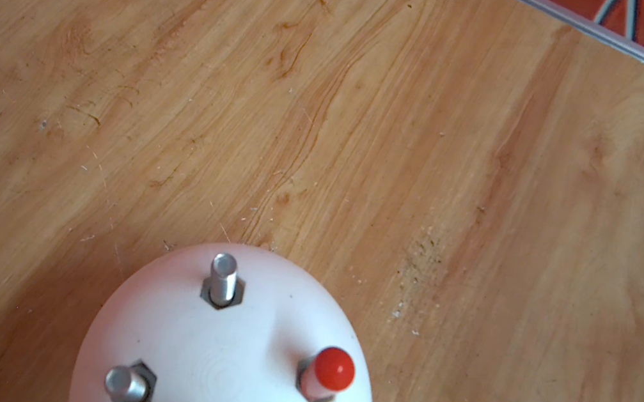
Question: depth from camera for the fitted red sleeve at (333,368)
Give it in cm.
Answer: 12.5 centimetres

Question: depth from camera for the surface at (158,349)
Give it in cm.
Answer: 13.3 centimetres

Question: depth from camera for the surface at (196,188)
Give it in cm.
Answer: 27.2 centimetres

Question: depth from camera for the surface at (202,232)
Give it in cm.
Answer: 26.0 centimetres

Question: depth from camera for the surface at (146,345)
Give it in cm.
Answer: 13.3 centimetres

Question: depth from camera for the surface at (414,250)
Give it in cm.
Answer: 29.3 centimetres

